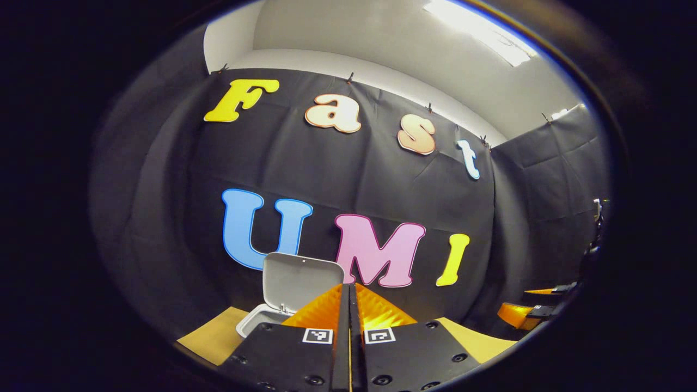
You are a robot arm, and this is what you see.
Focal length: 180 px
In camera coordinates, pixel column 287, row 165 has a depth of 57 centimetres.
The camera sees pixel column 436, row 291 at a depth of 63 centimetres.
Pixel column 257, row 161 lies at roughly 55 centimetres from the camera.
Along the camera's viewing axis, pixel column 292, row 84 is 61 centimetres out.
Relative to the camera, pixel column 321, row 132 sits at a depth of 62 centimetres.
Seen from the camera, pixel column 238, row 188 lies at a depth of 53 centimetres.
